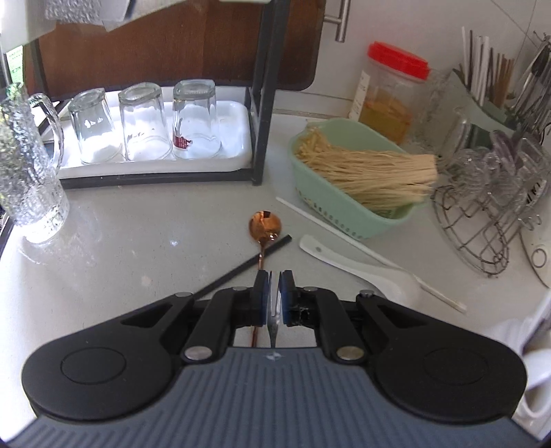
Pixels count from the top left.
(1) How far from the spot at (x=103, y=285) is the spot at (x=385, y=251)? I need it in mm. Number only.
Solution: 276
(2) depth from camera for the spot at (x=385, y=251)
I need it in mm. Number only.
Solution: 253
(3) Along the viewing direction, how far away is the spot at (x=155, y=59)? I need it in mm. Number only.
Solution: 233
